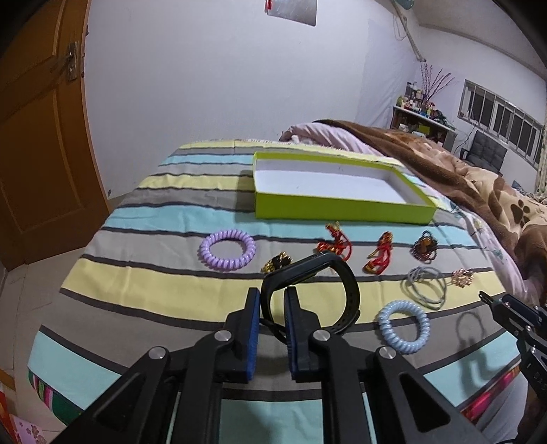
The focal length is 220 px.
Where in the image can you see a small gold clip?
(276, 264)

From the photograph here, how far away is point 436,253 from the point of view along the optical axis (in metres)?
0.232

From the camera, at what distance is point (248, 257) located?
0.653 ft

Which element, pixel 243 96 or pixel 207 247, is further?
pixel 243 96

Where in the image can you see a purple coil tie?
(227, 249)

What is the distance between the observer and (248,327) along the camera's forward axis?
76 millimetres

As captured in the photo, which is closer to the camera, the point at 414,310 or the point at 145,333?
the point at 145,333

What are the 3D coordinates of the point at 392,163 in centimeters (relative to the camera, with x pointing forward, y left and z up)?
(49.5, -31.2, 16.0)

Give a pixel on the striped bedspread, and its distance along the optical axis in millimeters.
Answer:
[133,277], 167 millimeters

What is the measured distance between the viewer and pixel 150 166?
114.0 centimetres

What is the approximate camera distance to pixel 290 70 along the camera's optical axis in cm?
121.9

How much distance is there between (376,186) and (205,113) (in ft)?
3.766

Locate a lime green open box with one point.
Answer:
(344, 193)

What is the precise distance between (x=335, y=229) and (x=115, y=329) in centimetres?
23.1

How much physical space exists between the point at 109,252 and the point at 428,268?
1.210 feet

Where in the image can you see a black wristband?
(330, 274)

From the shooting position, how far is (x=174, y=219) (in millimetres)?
240

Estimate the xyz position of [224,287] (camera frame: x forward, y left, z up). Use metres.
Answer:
(0.173, 0.041, -0.055)

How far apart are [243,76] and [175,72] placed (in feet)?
1.372

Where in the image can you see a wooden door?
(35, 137)

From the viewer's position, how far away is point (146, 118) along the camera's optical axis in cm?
97.2

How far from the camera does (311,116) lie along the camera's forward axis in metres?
1.523
